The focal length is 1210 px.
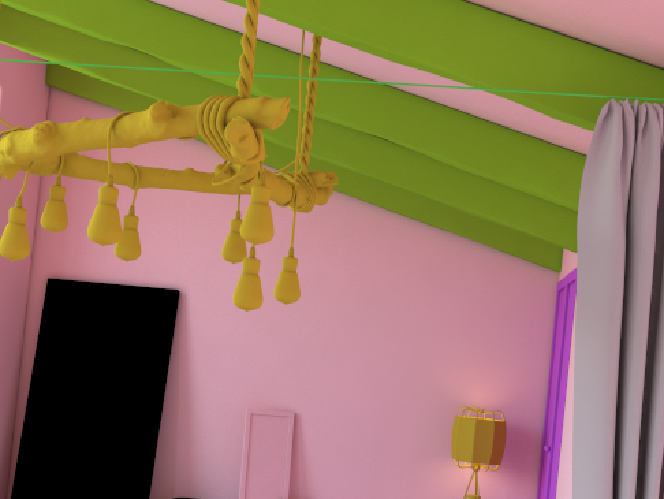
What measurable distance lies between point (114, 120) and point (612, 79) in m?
1.86

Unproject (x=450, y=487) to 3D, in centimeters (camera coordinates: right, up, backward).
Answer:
(98, -197, -995)

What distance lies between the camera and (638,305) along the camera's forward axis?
4.08m

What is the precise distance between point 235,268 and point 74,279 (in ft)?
4.62

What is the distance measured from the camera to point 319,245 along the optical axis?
10241 mm

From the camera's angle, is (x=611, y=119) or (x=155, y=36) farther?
(x=155, y=36)

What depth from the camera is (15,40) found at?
871 cm

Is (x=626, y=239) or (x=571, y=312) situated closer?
(x=626, y=239)

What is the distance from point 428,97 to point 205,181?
2.09 m

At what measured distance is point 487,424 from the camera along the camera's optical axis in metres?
9.46

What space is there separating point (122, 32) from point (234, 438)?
14.6 feet

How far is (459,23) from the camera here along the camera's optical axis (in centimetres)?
450

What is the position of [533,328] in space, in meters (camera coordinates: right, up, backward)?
(1.67, -0.66, -10.00)

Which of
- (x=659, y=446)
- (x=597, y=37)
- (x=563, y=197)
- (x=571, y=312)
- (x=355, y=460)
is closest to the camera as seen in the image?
(x=659, y=446)

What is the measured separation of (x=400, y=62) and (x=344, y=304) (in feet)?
18.6

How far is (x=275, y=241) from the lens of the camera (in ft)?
33.7

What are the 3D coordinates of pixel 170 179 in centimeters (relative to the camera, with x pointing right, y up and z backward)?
(-62, 26, -467)

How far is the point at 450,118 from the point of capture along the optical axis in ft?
21.3

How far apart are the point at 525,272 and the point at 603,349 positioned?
5977mm

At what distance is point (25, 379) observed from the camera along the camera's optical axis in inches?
409

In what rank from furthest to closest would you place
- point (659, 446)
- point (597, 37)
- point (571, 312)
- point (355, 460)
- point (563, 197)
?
point (355, 460) > point (571, 312) > point (563, 197) > point (597, 37) > point (659, 446)

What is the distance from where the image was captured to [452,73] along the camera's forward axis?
177 inches
